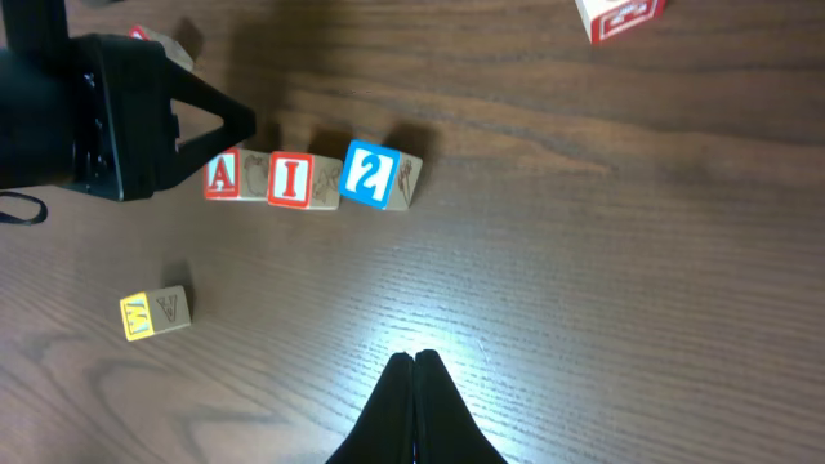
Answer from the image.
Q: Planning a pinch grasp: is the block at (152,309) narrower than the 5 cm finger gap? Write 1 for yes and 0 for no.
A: 1
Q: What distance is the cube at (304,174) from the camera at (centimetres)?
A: roughly 22.8 cm
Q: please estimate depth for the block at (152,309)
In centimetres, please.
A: roughly 28.5 cm
